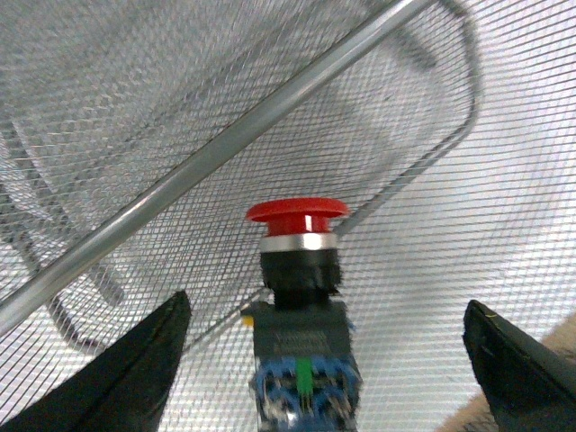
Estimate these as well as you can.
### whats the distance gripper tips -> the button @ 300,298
0.6 centimetres

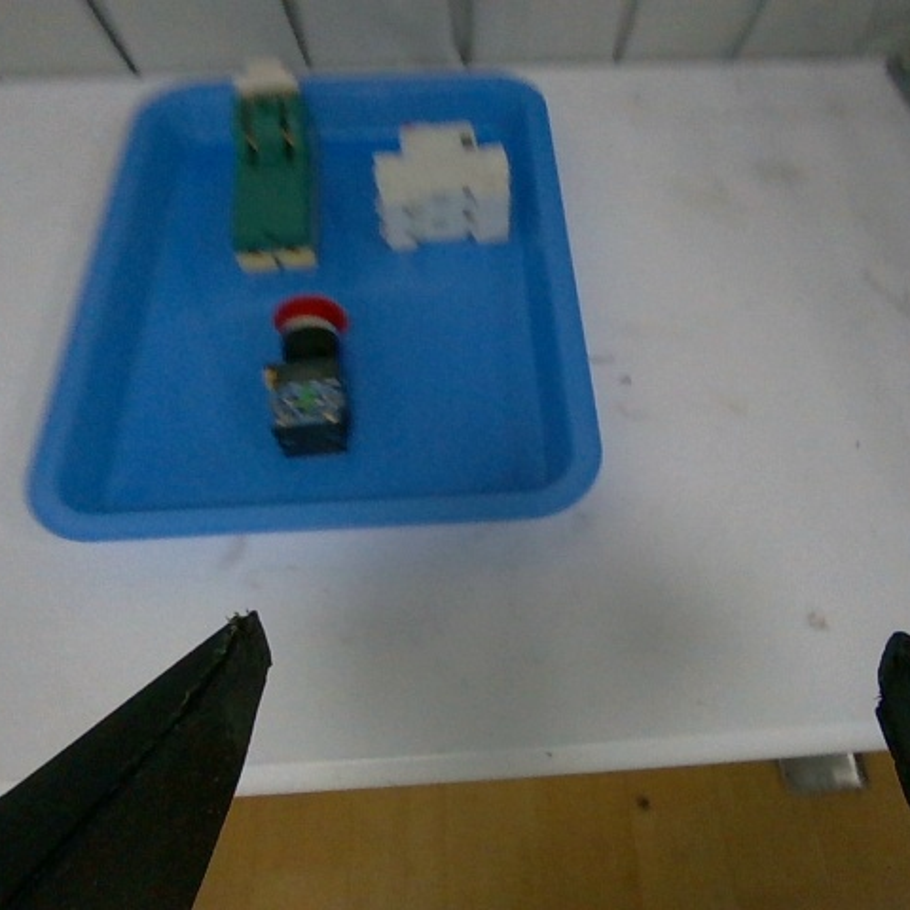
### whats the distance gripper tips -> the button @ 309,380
27.0 centimetres

